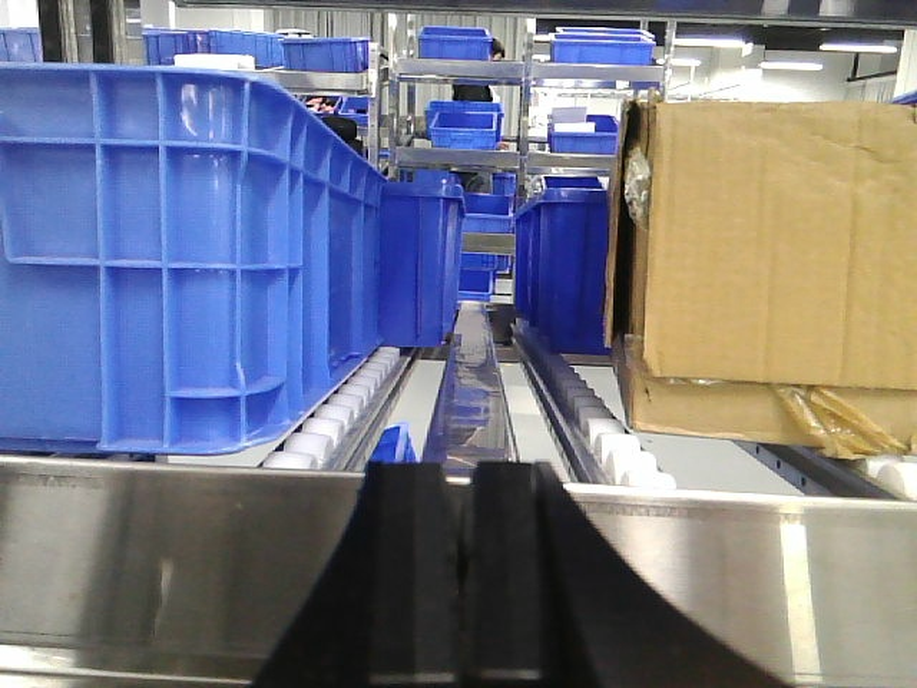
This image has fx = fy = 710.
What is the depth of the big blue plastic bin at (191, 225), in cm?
29.8
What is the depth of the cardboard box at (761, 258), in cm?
40.5
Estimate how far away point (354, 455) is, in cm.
42.7
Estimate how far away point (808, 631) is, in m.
0.245
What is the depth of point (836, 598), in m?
0.245
